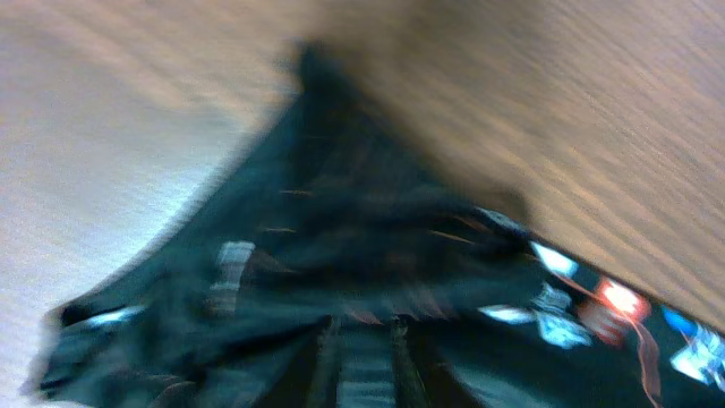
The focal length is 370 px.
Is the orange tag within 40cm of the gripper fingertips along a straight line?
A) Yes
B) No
A)
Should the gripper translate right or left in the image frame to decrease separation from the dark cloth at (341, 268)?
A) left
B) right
A)
